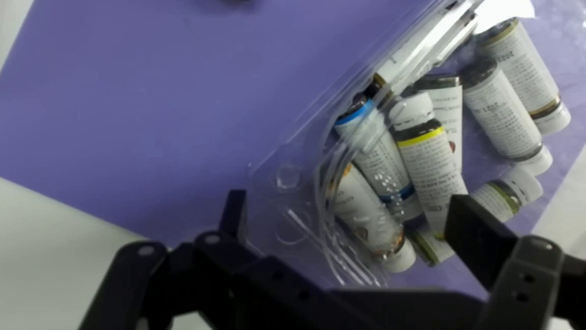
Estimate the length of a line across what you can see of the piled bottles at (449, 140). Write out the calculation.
True size ≈ 14.4 cm
Endpoints: (333, 209), (552, 80)
Size in the image = √((552 − 333)² + (209 − 80)²) = 254 px
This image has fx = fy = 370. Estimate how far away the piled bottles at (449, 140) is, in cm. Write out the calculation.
Distance = focal length × true size / size in the image = 370 × 14.4 / 254 = 21.0 cm
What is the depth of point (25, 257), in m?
0.193
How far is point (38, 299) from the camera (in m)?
0.200
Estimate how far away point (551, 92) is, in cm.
21.2
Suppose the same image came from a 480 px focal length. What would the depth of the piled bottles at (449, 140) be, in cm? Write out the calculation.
Distance = focal length × true size / size in the image = 480 × 14.4 / 254 = 27.2 cm
